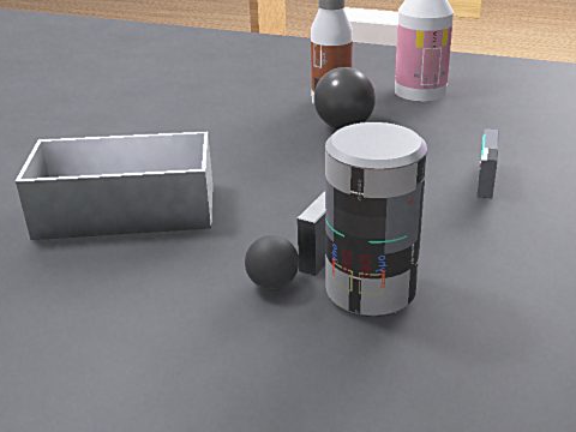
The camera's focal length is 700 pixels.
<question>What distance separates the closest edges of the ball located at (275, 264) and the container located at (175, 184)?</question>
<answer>7.8cm</answer>
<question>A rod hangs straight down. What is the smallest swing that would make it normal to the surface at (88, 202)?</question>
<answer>90°</answer>
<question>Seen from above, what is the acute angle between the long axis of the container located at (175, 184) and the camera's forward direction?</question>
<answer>87°</answer>
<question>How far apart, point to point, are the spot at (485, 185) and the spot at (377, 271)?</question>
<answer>20.7cm</answer>
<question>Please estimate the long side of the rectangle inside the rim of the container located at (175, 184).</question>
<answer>14.0cm</answer>
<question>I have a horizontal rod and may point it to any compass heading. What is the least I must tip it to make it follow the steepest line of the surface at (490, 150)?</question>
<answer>0°</answer>
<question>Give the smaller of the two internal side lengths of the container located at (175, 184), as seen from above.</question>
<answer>7.2cm</answer>
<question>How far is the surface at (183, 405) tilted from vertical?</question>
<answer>90°</answer>
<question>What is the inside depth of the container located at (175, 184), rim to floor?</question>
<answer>5.2cm</answer>
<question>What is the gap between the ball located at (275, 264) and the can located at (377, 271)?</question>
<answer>2.0cm</answer>
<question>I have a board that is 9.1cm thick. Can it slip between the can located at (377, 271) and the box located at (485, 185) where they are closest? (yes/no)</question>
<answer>yes</answer>
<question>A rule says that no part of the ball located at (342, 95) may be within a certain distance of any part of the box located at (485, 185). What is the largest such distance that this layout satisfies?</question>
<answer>12.9cm</answer>
